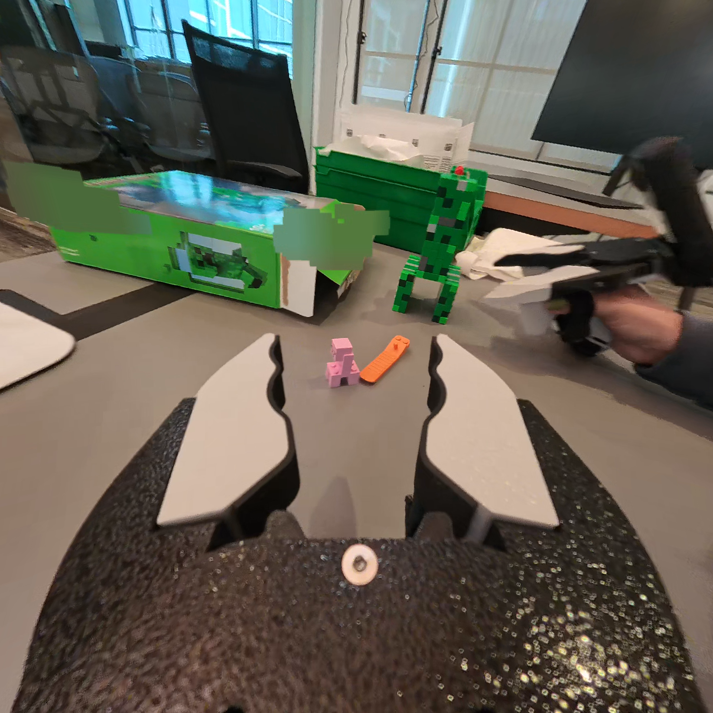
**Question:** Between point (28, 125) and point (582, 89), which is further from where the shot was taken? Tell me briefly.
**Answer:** Comparing how far point (582, 89) and point (28, 125) are from the camera, the farther is point (28, 125).

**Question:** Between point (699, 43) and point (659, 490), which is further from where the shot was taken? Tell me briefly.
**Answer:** Comparing how far point (659, 490) and point (699, 43) are from the camera, the farther is point (699, 43).

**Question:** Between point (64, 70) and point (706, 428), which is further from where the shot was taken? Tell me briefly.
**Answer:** Comparing how far point (706, 428) and point (64, 70) are from the camera, the farther is point (64, 70).

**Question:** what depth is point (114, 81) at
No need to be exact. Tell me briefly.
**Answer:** Seen from the camera, point (114, 81) lies at a depth of 261 centimeters.

